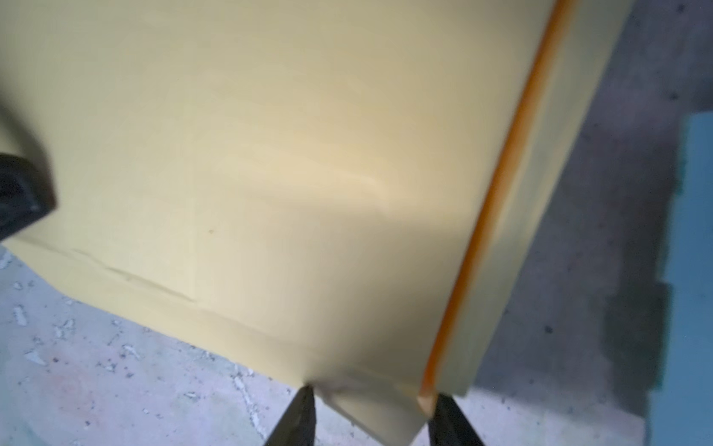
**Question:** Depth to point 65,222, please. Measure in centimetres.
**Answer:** 8.1 centimetres

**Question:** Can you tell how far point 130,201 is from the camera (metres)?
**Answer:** 0.071 metres

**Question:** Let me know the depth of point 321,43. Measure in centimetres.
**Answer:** 5.1 centimetres

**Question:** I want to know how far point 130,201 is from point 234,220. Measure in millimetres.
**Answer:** 28 millimetres

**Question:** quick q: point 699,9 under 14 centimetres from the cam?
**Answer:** Yes

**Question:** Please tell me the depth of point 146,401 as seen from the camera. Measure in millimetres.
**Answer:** 155 millimetres

